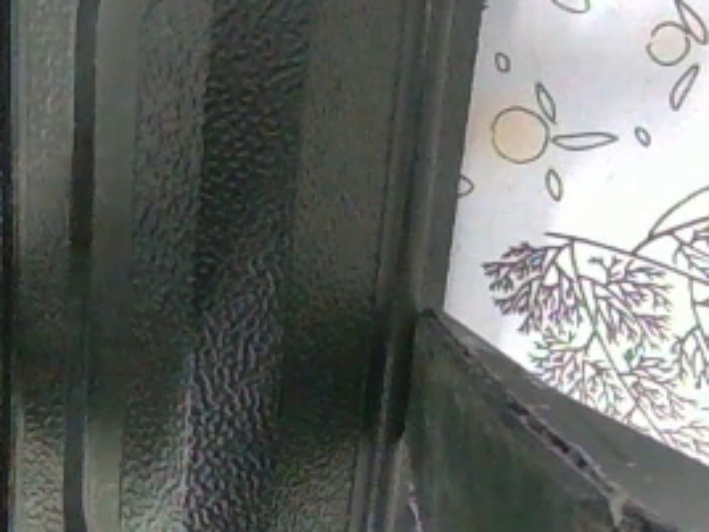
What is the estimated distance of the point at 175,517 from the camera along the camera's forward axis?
5.00 inches

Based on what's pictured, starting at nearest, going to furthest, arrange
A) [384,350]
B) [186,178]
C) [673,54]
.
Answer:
[186,178] → [384,350] → [673,54]

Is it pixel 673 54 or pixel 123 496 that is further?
pixel 673 54

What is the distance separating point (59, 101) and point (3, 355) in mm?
38

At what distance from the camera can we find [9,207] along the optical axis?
131 millimetres

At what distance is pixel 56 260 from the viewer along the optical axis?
128mm

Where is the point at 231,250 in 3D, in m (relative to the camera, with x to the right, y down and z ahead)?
(-0.014, -0.002, 0.115)

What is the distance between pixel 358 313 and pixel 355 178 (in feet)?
0.057

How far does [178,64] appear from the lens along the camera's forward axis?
0.365 feet

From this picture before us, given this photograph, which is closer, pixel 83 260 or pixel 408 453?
pixel 83 260

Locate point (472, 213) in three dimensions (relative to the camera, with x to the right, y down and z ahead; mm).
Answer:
(19, -9, 176)

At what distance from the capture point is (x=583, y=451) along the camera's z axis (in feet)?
0.319

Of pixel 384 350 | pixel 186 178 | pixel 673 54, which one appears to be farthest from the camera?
pixel 673 54

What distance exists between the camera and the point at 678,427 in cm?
17.1

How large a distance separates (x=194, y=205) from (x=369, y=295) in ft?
0.087

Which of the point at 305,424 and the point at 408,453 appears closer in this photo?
the point at 305,424

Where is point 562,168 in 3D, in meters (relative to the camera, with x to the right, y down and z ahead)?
(0.032, -0.015, 0.168)

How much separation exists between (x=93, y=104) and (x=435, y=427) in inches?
2.24

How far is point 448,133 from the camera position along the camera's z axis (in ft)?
0.493

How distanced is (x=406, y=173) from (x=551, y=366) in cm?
6.1

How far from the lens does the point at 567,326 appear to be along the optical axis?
0.174 metres

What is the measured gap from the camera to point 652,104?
16.0cm
